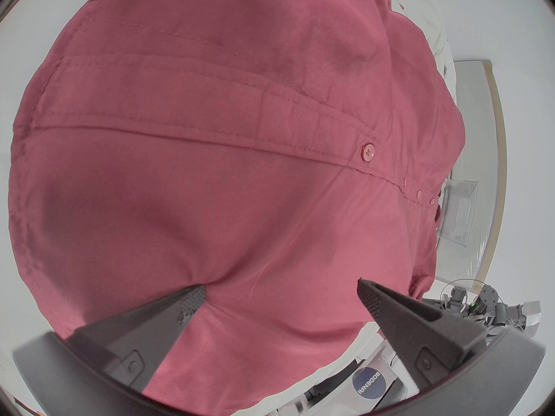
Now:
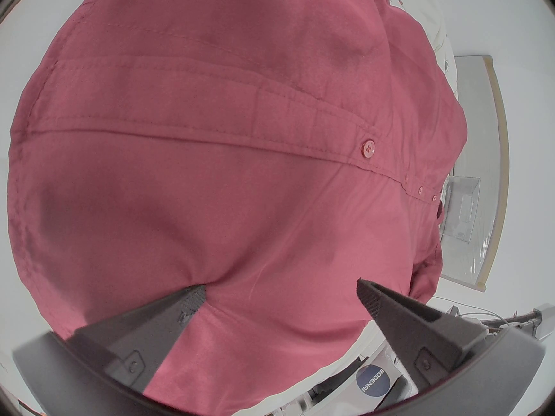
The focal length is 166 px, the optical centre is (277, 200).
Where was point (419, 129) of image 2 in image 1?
[417, 133]
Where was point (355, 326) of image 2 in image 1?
[353, 327]
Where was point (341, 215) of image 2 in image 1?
[341, 217]
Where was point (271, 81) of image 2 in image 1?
[276, 85]
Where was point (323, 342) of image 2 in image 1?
[321, 343]
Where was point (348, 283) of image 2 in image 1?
[347, 284]
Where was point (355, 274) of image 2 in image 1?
[355, 275]
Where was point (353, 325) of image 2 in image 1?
[351, 326]
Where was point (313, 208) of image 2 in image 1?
[314, 210]
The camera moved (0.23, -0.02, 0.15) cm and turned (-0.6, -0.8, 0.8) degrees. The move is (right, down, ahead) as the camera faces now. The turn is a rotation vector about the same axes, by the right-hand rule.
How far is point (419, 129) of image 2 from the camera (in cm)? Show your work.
Same point in image 1: (417, 133)
Lens distortion: too large to triangulate
Estimated depth: about 15.7 cm
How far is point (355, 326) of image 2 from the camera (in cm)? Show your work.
Same point in image 1: (353, 327)
Lens distortion: too large to triangulate
Estimated depth: about 18.3 cm
